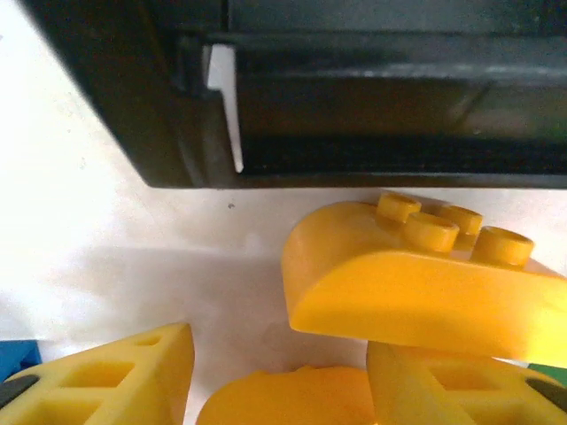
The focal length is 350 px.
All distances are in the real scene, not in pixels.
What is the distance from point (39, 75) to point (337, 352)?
106 millimetres

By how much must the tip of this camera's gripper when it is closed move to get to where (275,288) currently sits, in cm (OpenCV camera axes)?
(-0.1, -1.4, 0.3)

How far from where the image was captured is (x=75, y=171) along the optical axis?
0.084 metres

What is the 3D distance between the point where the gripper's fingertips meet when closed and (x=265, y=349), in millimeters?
12

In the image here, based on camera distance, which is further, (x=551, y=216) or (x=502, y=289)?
(x=551, y=216)

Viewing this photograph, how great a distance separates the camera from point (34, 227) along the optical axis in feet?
0.288

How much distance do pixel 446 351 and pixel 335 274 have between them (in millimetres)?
34

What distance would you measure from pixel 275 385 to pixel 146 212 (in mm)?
58

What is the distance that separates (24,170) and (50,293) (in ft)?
0.111

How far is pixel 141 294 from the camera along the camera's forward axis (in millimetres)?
95

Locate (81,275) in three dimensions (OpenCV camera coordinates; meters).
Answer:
(-0.052, 0.016, 0.093)

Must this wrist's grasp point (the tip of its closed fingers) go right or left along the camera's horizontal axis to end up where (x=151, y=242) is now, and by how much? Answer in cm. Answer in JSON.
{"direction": "left", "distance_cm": 3.4}

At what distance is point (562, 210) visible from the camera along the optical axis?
94 mm

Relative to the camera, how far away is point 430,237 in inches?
2.51

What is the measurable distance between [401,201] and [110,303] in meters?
0.081

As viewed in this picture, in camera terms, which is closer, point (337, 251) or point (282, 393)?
point (337, 251)

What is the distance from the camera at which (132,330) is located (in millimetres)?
99

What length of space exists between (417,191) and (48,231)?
0.095 meters

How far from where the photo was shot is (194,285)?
9.5 centimetres

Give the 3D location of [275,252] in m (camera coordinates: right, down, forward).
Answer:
(-0.001, 0.010, 0.093)

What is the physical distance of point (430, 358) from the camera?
0.236 ft

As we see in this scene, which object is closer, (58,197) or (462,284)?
(462,284)

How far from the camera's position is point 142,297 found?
0.095 m

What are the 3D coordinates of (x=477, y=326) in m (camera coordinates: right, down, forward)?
(0.038, 0.021, 0.066)
